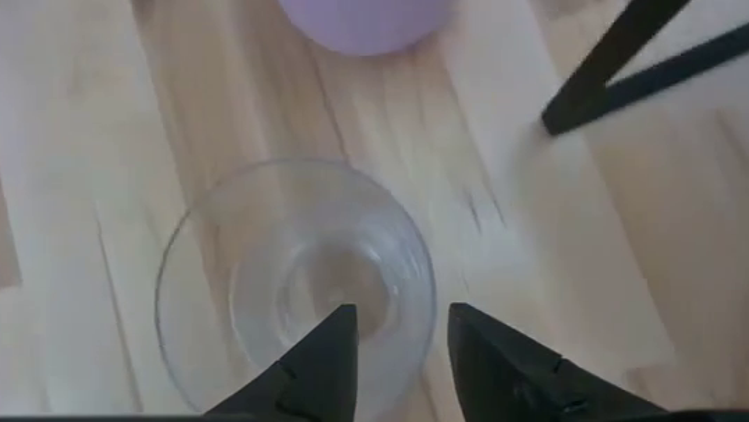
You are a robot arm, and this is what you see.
planar end effector move to the pink mug located at column 359, row 21 - left by 1.0 centimeters / up by 7.8 centimeters
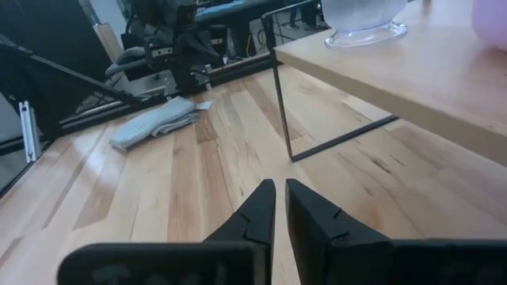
planar end effector move to the pink mug located at column 495, row 36 - right by 10.7 centimeters / up by 6.1 centimeters
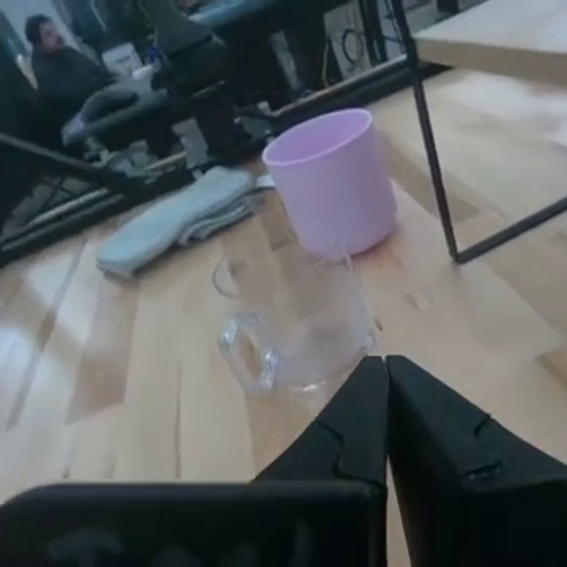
planar end effector move to the pink mug located at column 325, row 163 - left by 1.5 centimeters / up by 1.3 centimeters
